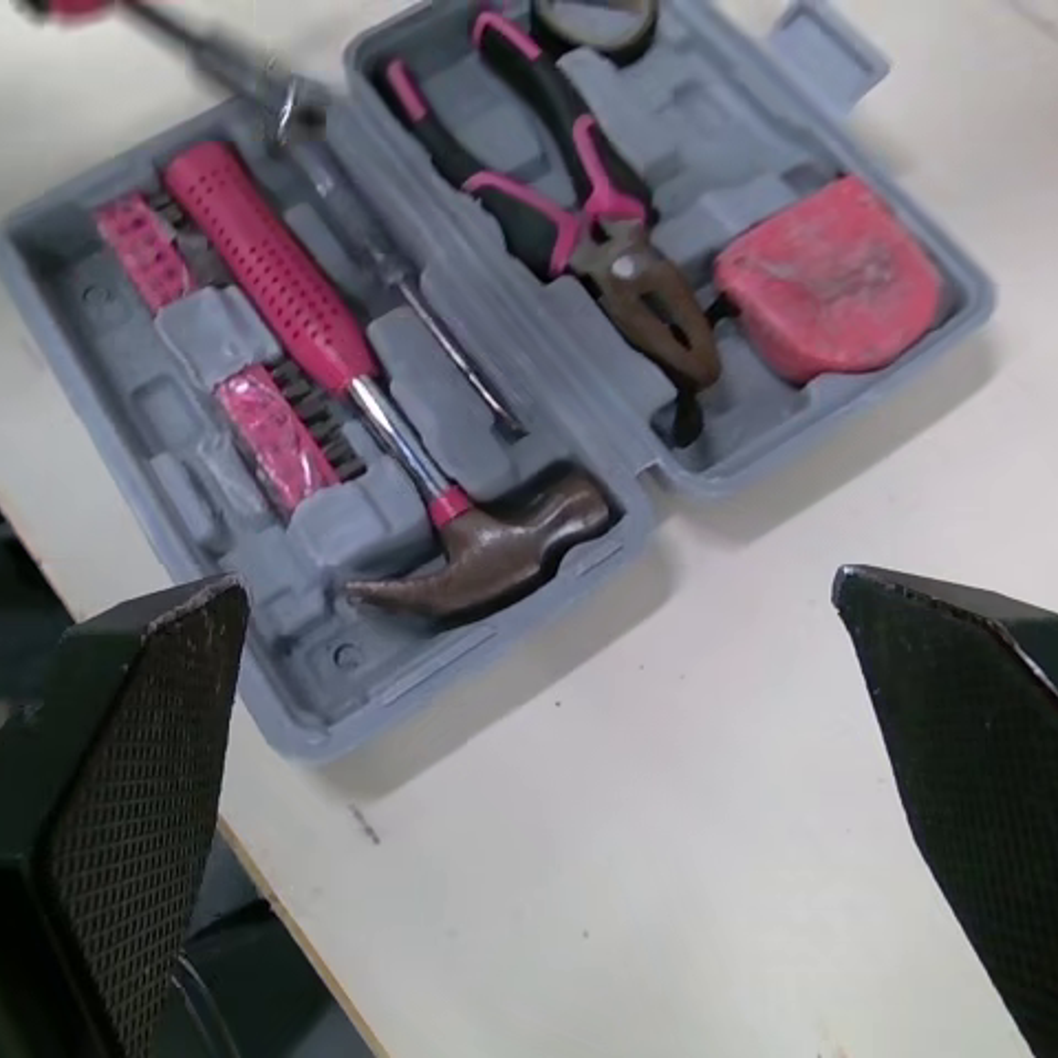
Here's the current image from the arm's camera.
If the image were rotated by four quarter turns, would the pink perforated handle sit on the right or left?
Left.
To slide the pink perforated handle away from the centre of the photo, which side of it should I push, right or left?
Right.
